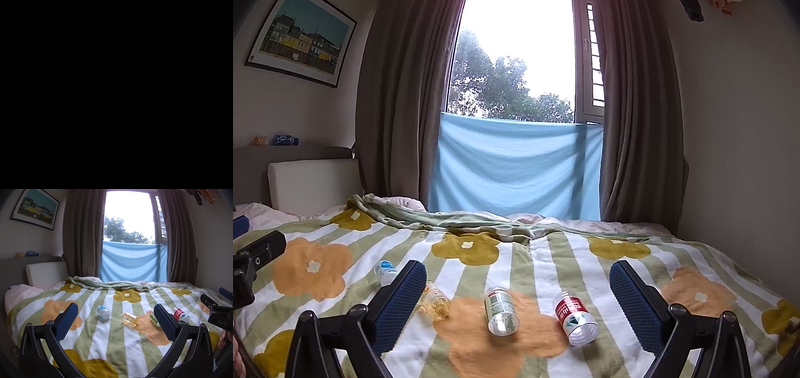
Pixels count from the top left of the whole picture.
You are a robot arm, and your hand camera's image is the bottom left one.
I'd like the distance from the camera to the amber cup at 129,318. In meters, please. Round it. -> 0.42 metres.
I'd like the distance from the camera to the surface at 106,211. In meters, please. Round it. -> 1.18 metres.
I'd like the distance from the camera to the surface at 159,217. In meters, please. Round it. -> 1.15 metres.
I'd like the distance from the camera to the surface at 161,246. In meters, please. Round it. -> 1.27 metres.
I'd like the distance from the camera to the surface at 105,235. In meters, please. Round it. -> 1.27 metres.
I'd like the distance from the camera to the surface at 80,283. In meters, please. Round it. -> 0.88 metres.
